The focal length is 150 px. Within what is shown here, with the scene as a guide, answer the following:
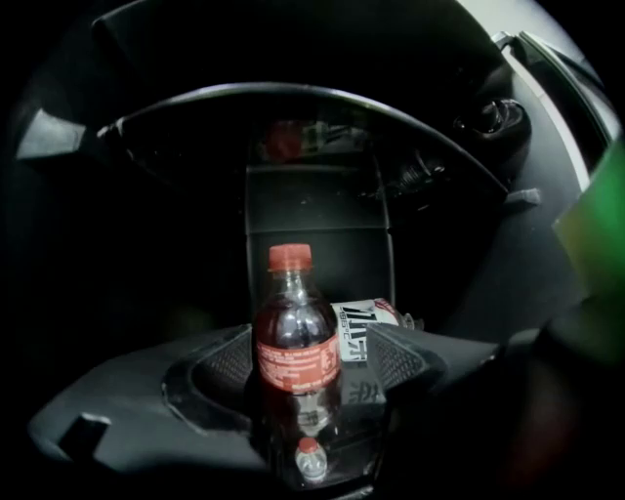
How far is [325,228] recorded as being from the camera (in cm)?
28.1

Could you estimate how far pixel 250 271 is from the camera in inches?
10.10

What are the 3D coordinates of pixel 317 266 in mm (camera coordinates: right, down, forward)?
(8, 29, 277)

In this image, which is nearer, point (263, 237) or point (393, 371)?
point (393, 371)

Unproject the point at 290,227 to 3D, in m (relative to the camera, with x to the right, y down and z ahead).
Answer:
(-0.043, -0.045, 0.272)

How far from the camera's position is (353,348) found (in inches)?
6.90

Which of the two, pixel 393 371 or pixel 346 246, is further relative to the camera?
pixel 346 246

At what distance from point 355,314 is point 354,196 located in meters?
0.223

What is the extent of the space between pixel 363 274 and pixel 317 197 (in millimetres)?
179

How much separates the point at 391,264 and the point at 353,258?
0.294ft

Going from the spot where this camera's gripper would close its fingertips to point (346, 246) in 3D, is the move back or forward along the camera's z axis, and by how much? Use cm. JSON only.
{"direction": "forward", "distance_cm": 17.7}

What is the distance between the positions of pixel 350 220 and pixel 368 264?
97mm

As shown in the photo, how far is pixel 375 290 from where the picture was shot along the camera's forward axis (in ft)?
0.951

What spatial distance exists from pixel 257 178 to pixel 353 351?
33.4cm

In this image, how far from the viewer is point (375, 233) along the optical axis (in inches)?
11.56

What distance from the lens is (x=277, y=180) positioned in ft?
0.877

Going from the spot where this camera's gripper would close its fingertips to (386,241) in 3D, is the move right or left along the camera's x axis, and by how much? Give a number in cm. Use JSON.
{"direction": "right", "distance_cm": 14.7}

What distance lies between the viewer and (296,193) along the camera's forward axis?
0.273 metres

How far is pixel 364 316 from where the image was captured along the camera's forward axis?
0.197 meters

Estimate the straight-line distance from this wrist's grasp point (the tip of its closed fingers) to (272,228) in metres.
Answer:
0.202

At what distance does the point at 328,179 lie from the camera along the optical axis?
0.918 feet

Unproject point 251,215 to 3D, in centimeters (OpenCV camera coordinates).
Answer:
(-11.6, -6.7, 26.1)

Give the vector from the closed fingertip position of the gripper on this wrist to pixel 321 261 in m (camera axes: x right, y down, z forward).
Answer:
(0.007, -0.033, 0.169)
